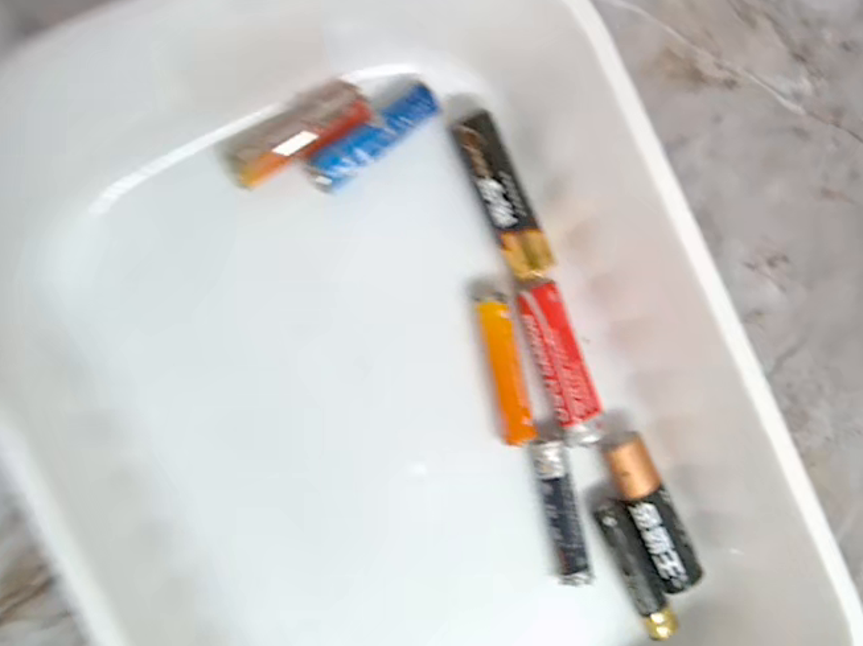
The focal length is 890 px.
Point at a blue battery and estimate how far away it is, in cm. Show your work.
Position in the image: (395, 118)
Edges: (312, 180), (433, 92)
Apparent span = √((433 − 312)² + (180 − 92)²) = 150 px
Actual span ≈ 4.4 cm
Distance from the camera = focal length × actual span ÷ apparent span = 890 × 4.4 ÷ 150 = 26.1 cm
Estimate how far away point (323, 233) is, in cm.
26.5
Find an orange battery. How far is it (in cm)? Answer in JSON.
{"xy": [520, 431], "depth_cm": 27.4}
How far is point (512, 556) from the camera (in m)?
0.28
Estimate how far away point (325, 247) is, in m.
0.27
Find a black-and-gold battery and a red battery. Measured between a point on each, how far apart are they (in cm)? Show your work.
Black-and-gold battery: at (660, 530), depth ≈ 28.0 cm
Red battery: at (537, 304), depth ≈ 27.5 cm
Gap in the image plane ≈ 7.7 cm
Depth gap = 28.0 − 27.5 = 0.5 cm
Distance = √(gap in the image plane² + depth gap²) = √(7.7² + 0.5²) = 7.7 cm
